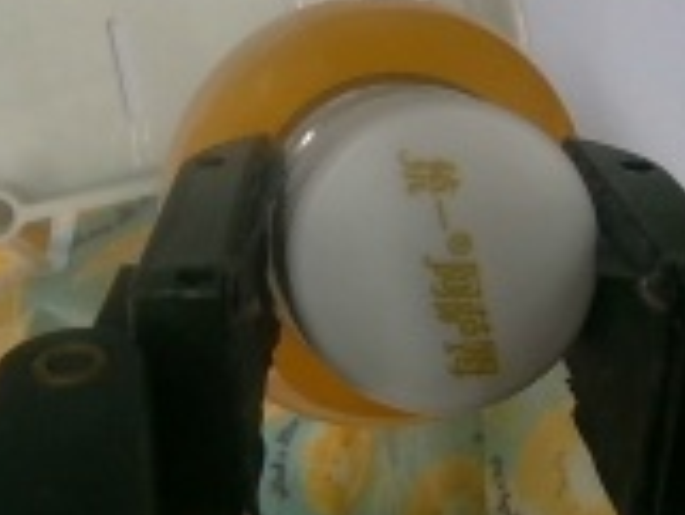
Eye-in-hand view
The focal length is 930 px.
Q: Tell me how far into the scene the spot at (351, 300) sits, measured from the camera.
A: 0.089 m.
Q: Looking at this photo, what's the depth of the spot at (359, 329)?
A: 0.090 m.
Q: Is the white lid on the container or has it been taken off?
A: On the container
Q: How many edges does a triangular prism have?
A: A triangular prism has nine edges.
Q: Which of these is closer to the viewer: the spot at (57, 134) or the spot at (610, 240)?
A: The spot at (610, 240).
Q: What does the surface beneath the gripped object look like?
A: It has a colourful pattern of yellow-orange shapes on a pale blue-green background.
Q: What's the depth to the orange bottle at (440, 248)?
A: 0.089 m.
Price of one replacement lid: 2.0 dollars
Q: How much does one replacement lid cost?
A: One replacement lid costs 2.0 dollars.
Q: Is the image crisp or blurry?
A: Blurry
